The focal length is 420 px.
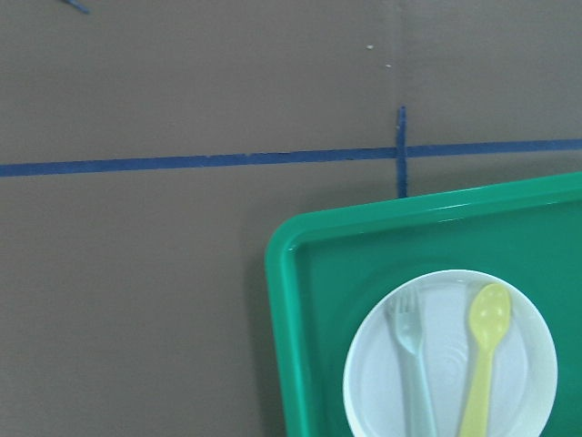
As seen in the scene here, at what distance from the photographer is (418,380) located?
35.9 cm

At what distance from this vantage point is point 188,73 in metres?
0.35

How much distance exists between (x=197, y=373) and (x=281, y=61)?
10.80 inches

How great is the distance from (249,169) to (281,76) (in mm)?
85

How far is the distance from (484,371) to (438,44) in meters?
0.29

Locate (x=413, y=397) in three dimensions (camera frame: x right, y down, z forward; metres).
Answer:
(0.104, 0.151, 0.360)

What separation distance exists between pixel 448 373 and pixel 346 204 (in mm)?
173

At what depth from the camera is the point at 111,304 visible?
1.148ft

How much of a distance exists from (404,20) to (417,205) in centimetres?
16.6

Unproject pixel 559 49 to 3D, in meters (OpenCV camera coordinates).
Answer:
(0.246, -0.156, 0.384)

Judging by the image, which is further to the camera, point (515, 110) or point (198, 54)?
point (515, 110)

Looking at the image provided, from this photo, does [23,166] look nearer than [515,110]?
Yes

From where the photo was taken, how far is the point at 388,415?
0.36 m

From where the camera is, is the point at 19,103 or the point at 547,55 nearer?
the point at 19,103

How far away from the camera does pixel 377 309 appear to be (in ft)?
1.16

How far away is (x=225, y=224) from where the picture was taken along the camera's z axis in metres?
0.36

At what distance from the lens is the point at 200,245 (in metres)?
0.36

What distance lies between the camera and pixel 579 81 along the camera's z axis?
15.19 inches

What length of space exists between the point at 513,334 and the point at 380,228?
152mm

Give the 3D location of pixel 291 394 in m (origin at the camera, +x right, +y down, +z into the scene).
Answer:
(0.000, 0.137, 0.331)

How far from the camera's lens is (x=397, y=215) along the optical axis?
1.108ft
